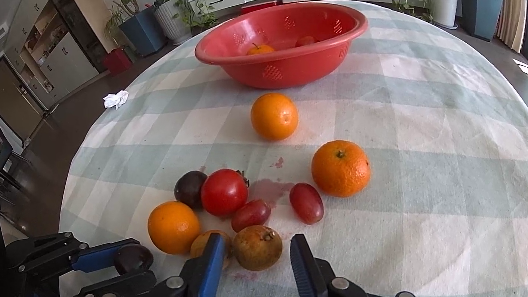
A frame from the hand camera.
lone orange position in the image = [274, 115]
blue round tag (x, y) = no blue round tag visible
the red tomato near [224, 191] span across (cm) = 3.2
